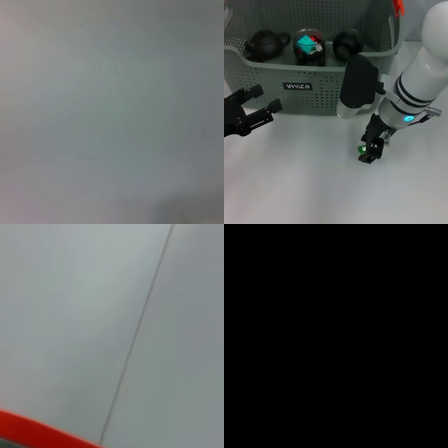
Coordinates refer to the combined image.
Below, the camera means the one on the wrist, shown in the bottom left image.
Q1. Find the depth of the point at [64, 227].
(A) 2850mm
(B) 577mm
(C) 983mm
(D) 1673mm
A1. B

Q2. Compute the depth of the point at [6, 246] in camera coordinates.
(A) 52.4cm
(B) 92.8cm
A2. A

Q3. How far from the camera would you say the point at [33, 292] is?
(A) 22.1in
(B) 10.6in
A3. A

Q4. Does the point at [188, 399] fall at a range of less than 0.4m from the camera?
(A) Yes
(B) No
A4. B

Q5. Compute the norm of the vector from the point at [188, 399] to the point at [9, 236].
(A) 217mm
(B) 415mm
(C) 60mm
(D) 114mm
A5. B

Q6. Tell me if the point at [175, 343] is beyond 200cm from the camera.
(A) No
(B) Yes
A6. A

